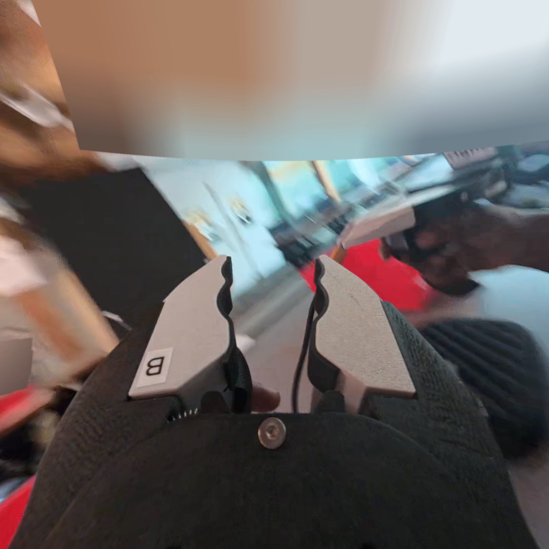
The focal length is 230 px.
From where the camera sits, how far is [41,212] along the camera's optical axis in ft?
1.722

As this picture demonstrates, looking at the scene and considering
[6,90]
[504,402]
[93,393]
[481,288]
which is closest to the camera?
[93,393]

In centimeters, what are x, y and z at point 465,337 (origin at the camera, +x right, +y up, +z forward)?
(23.4, -7.8, 28.3)

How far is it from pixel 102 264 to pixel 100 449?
61.1 cm

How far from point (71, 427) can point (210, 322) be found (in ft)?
0.145

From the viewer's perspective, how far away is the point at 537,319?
0.282m

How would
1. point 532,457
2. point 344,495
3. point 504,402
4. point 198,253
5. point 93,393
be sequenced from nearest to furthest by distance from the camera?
1. point 344,495
2. point 93,393
3. point 532,457
4. point 504,402
5. point 198,253

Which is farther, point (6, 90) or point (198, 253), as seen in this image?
point (6, 90)

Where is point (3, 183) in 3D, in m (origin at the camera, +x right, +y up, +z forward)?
(-3.963, 1.338, 3.372)

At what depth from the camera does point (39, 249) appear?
3548 mm

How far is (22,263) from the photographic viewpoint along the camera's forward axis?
2020mm

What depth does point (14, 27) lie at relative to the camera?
203.6 centimetres

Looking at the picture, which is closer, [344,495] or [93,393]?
[344,495]

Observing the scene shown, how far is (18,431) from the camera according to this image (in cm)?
126.0

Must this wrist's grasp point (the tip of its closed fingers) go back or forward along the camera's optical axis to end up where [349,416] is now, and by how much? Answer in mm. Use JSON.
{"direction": "back", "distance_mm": 103}

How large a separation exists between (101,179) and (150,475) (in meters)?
0.770

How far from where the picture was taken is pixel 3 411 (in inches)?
51.95

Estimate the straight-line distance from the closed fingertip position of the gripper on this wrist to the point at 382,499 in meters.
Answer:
0.125

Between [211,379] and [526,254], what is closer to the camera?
[211,379]

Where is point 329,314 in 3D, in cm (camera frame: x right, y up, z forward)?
(2.2, -1.6, 9.1)

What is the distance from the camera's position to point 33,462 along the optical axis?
1.766 m

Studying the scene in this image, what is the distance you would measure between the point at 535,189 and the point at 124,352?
331.7 centimetres

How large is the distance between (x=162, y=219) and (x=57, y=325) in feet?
7.622

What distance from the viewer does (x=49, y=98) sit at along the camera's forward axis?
2549mm

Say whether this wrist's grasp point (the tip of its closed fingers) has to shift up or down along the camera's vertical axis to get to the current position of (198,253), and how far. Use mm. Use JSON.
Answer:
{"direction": "up", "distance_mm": 53}

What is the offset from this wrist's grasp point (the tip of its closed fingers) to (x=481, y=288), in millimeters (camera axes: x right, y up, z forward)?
(342, -28, 223)

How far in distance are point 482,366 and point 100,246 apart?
721 mm
